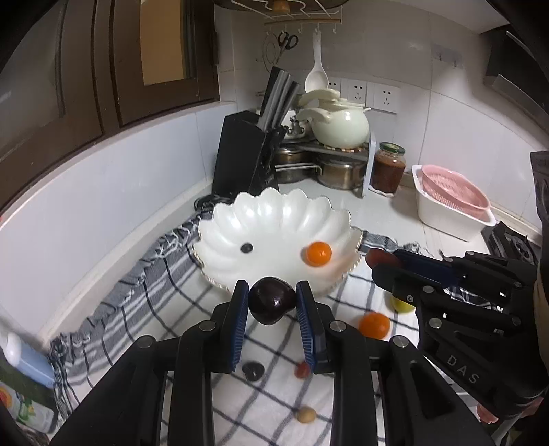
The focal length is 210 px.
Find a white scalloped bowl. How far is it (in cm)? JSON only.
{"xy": [279, 225], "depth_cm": 45.0}
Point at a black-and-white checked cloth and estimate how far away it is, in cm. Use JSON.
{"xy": [164, 296], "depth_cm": 32.5}
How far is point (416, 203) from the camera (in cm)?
54.0
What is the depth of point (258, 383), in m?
0.221
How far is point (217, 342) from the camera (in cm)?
7.1
